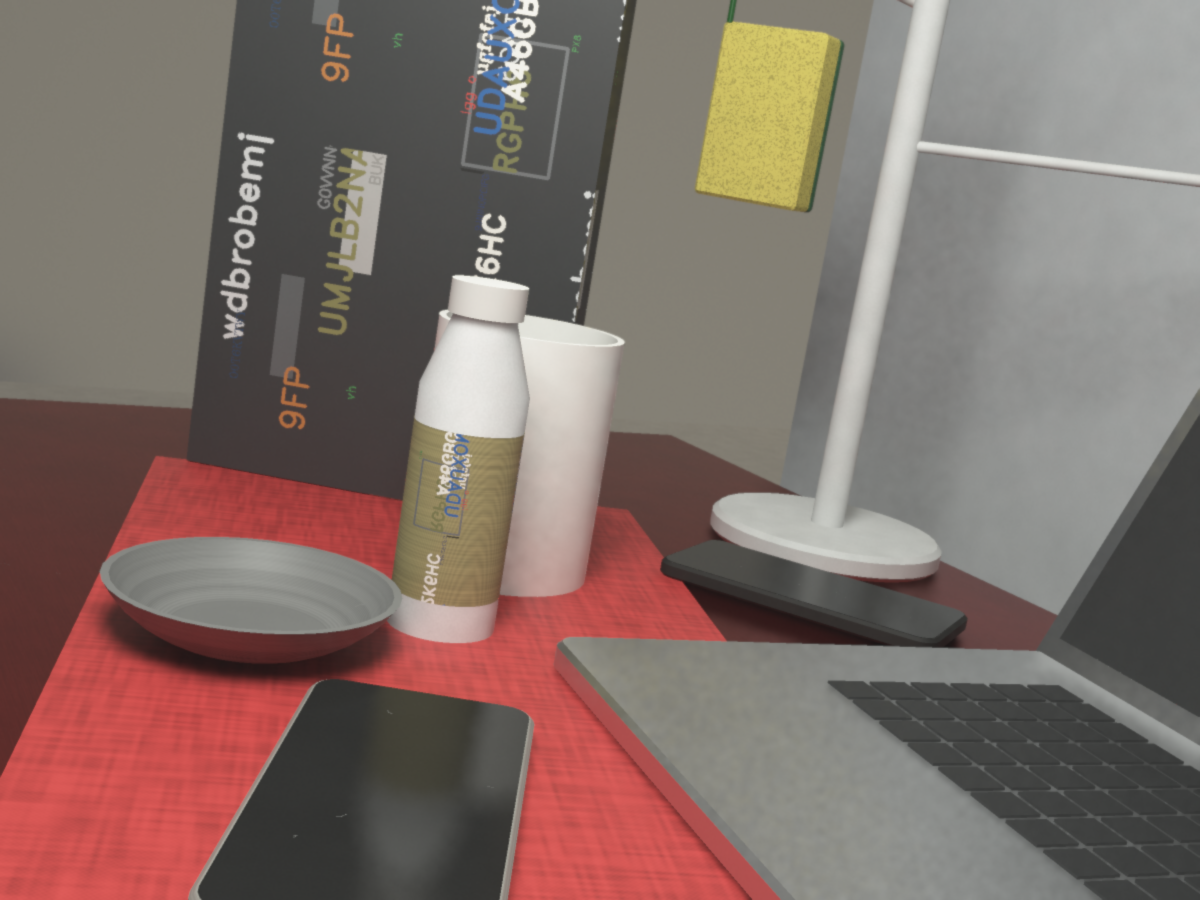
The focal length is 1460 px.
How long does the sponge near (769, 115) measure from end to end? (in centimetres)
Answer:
9.8
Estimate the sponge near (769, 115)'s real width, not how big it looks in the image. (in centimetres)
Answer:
6.9
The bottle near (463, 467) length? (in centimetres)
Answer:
14.3
